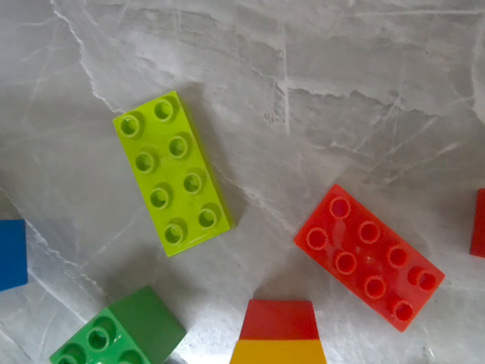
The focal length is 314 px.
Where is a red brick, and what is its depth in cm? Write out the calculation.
Location: (279, 320)
Opposite edges: (244, 320), (315, 320)
Span in pixels = 315 − 244 = 71 px
Physical span ≈ 3.1 cm
Depth = focal length × physical span ÷ span in pixels = 314 × 3.1 ÷ 71 = 13.7 cm
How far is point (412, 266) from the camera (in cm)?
14.1
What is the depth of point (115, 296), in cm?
16.3
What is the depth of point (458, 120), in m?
0.16
